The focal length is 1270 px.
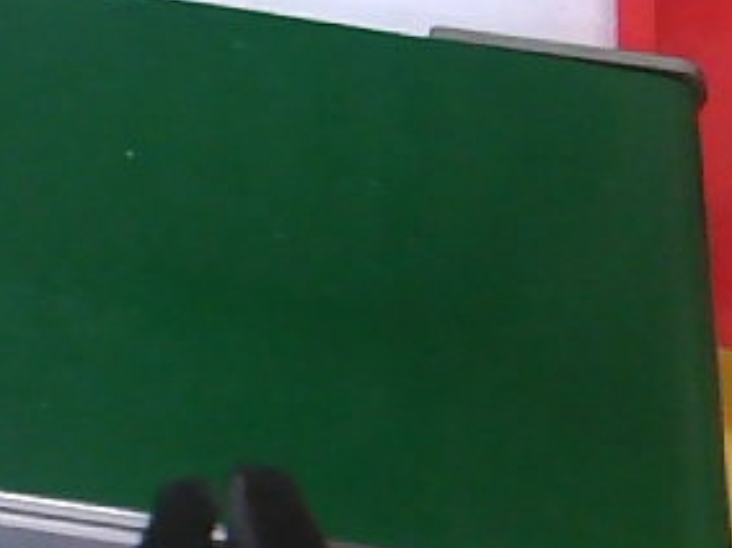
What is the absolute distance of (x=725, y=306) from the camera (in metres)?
0.415

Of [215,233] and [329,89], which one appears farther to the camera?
[329,89]

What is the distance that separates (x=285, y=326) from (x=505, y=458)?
5.9 cm

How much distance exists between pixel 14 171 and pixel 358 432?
109 millimetres

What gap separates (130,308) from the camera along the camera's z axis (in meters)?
0.303

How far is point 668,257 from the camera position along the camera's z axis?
33.7 centimetres

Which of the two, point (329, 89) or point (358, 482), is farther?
point (329, 89)

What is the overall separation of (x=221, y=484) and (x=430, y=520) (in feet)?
0.156

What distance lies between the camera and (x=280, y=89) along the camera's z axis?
1.121 feet

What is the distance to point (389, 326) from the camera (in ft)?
1.027

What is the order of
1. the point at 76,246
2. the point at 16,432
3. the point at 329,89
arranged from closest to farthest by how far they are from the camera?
the point at 16,432 → the point at 76,246 → the point at 329,89

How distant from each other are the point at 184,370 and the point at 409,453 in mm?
55

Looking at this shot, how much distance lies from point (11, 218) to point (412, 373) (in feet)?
0.346

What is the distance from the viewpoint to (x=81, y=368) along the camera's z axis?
0.961ft

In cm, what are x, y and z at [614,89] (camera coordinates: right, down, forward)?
(6.8, -5.1, 36.0)

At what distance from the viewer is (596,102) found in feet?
1.171

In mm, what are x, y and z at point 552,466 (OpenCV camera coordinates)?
(42, 44, 303)

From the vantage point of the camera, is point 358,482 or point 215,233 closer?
point 358,482

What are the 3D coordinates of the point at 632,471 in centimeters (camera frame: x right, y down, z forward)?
(6.1, 4.5, 30.6)

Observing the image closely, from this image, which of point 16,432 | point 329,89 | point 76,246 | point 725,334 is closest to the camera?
point 16,432

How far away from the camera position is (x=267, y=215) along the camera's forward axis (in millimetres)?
322

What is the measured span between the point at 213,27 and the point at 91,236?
7.5 centimetres

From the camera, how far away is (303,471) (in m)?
0.291
